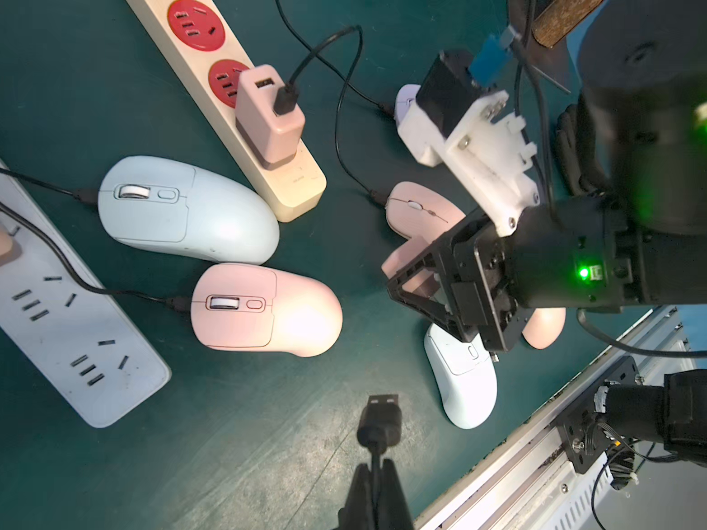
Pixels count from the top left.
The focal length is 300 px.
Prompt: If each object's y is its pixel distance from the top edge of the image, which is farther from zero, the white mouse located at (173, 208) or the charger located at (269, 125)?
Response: the white mouse

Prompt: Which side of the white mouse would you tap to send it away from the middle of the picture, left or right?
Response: right

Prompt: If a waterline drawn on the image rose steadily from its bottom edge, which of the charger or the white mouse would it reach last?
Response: the charger

